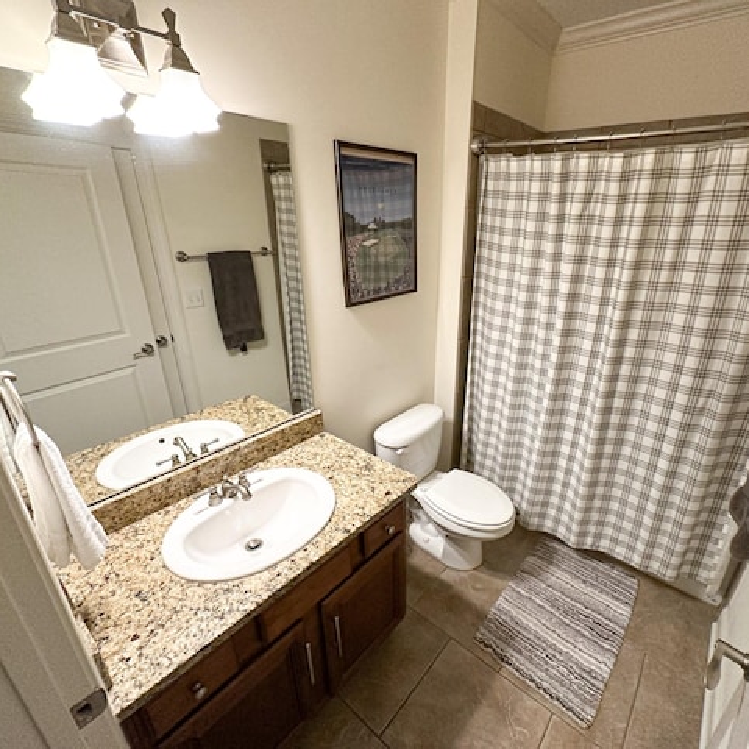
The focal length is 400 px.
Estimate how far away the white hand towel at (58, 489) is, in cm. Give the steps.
Edge pixels: (17, 426), (96, 566)
True size ≈ 29.6 cm
Size in pixels = √((96 - 17)² + (566 - 426)²) = 161 px
Depth = focal length × true size / size in pixels = 400 × 29.6 / 161 = 73.5 cm
